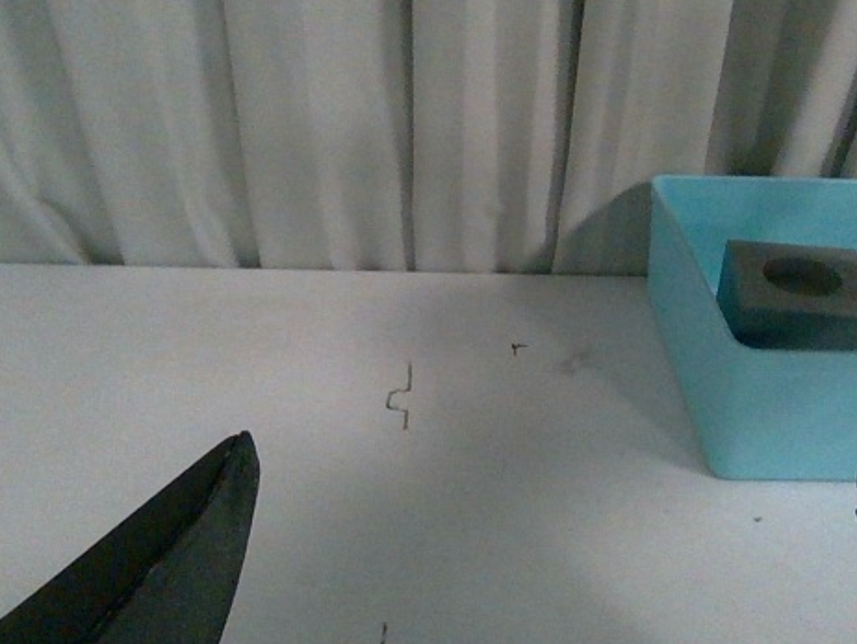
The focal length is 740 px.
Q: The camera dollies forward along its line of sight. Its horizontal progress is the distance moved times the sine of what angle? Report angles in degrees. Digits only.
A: 55
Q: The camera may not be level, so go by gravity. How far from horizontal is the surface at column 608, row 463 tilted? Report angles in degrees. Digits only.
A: 0
